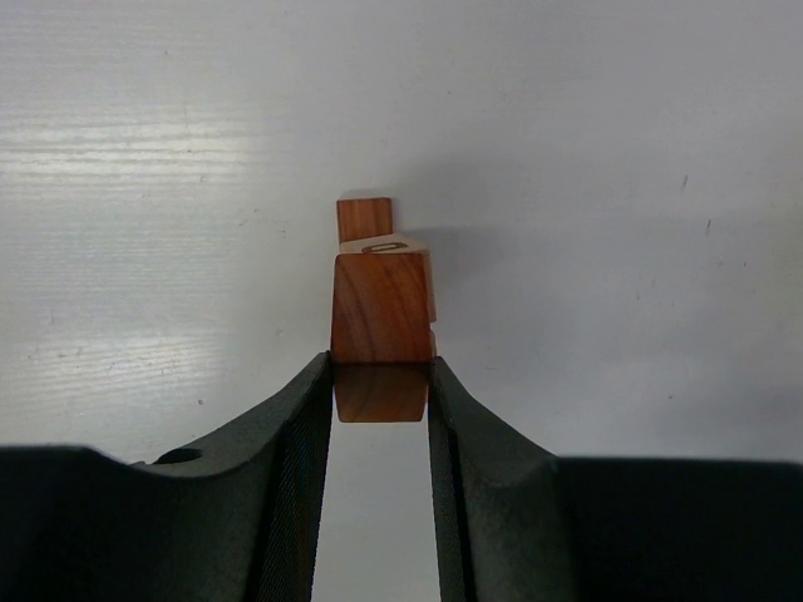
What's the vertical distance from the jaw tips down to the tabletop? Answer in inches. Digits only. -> 5.8
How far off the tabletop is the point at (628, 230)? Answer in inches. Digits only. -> 0.0
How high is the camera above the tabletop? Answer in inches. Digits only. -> 11.2
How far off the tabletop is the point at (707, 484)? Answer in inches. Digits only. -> 10.2
